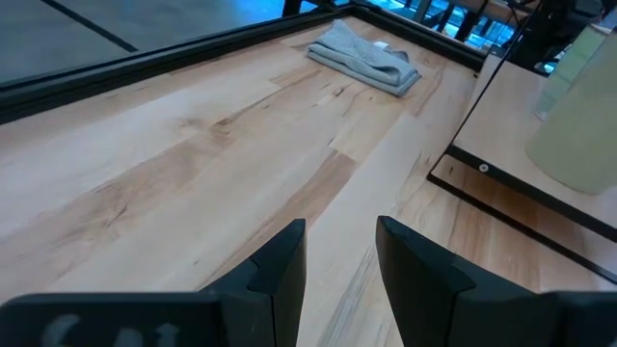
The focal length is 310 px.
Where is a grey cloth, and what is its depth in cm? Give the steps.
Pixel: (378, 66)
Opposite edges: (320, 37), (415, 81)
Size in pixels = sqrt((415 - 320)^2 + (81 - 37)^2) = 105 px
True size ≈ 16.1 cm
Distance from the camera = focal length * true size / size in pixels = 310 * 16.1 / 105 = 47.5 cm
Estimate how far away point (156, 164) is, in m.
0.239
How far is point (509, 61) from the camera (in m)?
0.595
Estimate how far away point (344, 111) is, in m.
0.373
